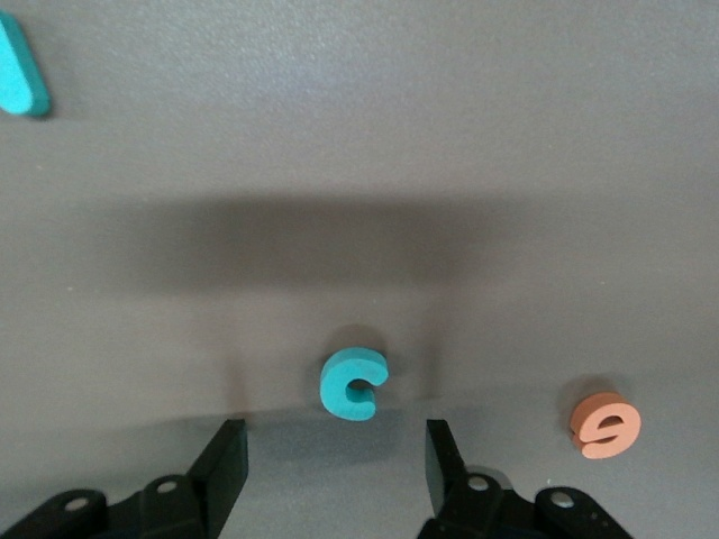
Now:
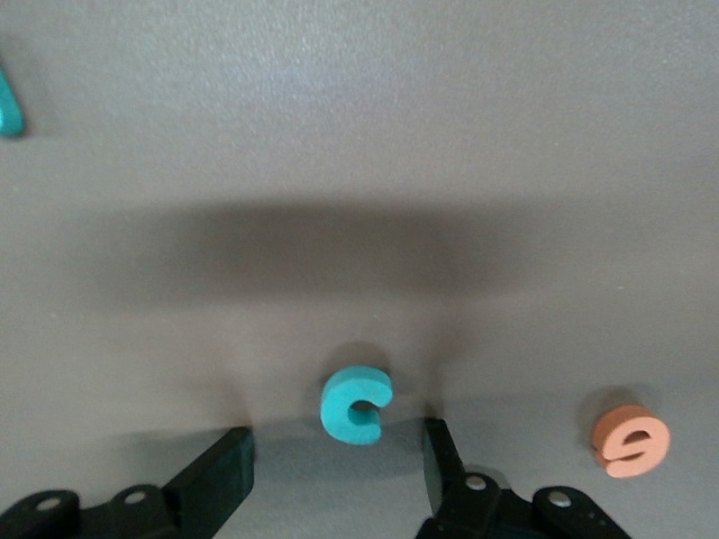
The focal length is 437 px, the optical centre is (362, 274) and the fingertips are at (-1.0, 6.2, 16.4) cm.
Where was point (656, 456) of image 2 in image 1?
[627, 439]
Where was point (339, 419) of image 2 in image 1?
[336, 396]
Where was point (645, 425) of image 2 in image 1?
[619, 410]
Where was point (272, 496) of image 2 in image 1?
[270, 468]
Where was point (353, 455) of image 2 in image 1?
[348, 430]
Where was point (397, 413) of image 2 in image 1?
[390, 392]
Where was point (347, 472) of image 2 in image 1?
[341, 446]
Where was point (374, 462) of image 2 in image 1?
[367, 437]
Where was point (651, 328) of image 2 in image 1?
[629, 321]
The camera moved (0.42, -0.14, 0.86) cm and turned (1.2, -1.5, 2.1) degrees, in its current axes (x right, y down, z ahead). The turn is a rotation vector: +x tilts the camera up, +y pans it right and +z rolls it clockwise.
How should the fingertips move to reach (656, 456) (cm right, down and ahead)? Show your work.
Match in image 1: (627, 439)
Lens distortion: small
With the camera's turn undone = (627, 439) rotated by (-1.2, 1.5, -2.1) degrees = (651, 442)
Shift in y = 442 - 456 = -14 px
Pixels from centre = 442 - 274 = 168 px
Depth = (focal length · move down - pixels from centre · move ahead) / shift = (437 · (-0.14) - 168 · 0.86) / (-14) = (-61.18 - 144.48) / (-14) = -205.66 / (-14) = 14.7 cm
Right of the camera = (x - centre x) · depth / focal length = (656 - 362) · 14.7 / 437 = 9.9 cm
Down from the camera = (y - centre y) · depth / focal length = (456 - 274) · 14.7 / 437 = 6.1 cm
From the fingertips = (right, down, depth) - fingertips = (9.9, 6.1, 14.7) - (-1.0, 6.2, 16.4) = (10.9, -0.1, -1.7) cm
Between the fingers? no
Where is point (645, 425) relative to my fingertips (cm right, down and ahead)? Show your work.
Match in image 1: (619, 410)
Lens distortion: small, but the point shifts too little to triangulate reliably
Depth by eye ≈ 15.1 cm
Right of the camera = (x - centre x) · depth / focal length = (645 - 362) · 15.1 / 437 = 9.8 cm
Down from the camera = (y - centre y) · depth / focal length = (425 - 274) · 15.1 / 437 = 5.2 cm
From the fingertips = (right, down, depth) - fingertips = (9.8, 5.2, 15.1) - (-1.0, 6.2, 16.4) = (10.8, -1.0, -1.3) cm
Between the fingers? no
